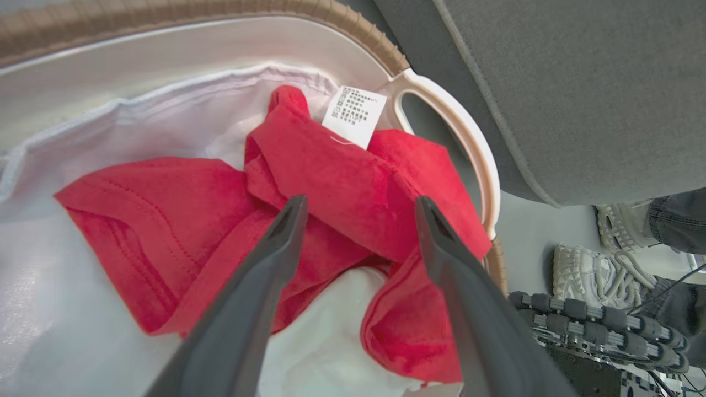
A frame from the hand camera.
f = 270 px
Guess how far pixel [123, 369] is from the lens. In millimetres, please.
161 mm
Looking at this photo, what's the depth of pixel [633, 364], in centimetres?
28.8 cm
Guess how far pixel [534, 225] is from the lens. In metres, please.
0.584 m
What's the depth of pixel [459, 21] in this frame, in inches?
9.4 in
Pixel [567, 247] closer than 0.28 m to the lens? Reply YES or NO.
NO
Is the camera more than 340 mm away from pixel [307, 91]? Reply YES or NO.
NO
